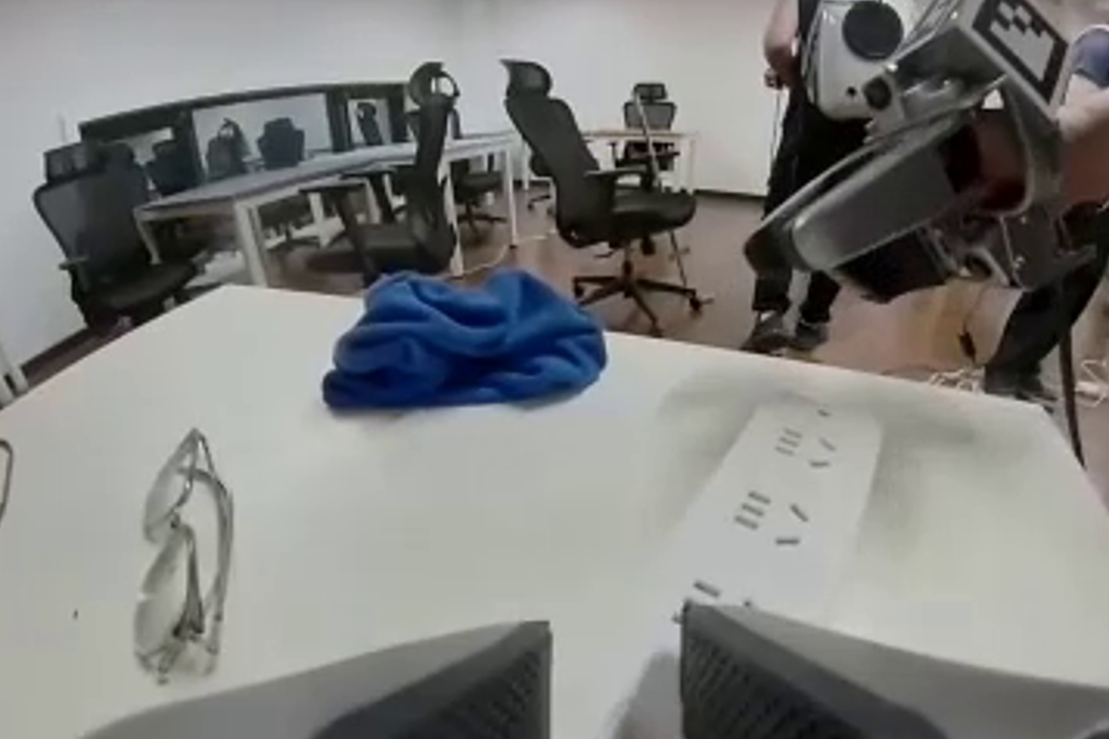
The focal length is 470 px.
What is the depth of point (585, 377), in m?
0.27
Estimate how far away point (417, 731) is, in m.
0.06
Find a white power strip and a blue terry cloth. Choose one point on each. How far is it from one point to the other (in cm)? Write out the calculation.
White power strip: at (750, 544), depth ≈ 17.9 cm
Blue terry cloth: at (427, 346), depth ≈ 24.2 cm
Difference across the image ≈ 17.7 cm
Depth difference = 24.2 - 17.9 = 6.3 cm
Straight-line distance = sqrt(difference across the image^2 + depth difference^2) = sqrt(17.7^2 + 6.3^2) = 18.8 cm
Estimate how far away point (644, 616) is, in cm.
15.3
